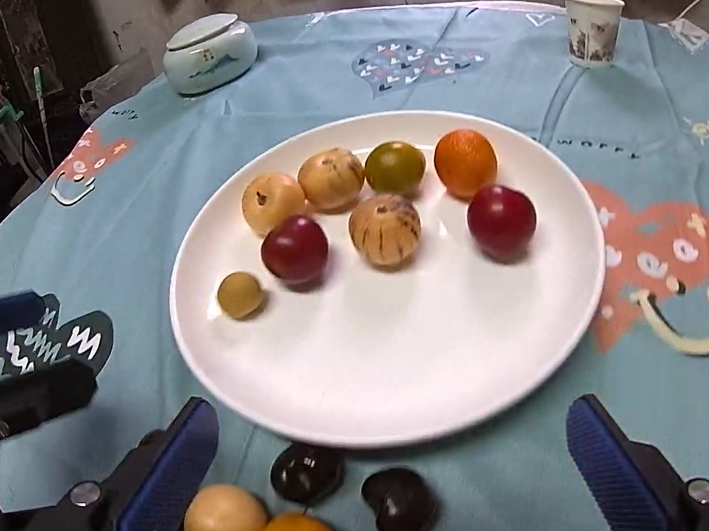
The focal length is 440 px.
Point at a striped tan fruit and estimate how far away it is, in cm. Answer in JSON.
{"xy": [385, 231], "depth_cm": 23.9}
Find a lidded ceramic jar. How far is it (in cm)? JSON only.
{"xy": [211, 53], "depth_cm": 47.5}
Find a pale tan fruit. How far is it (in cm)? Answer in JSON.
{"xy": [273, 202], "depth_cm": 27.2}
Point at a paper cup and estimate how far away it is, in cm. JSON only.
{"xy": [594, 28], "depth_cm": 38.6}
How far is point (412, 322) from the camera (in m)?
0.235
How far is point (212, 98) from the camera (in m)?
0.485
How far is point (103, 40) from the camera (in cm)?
123.0
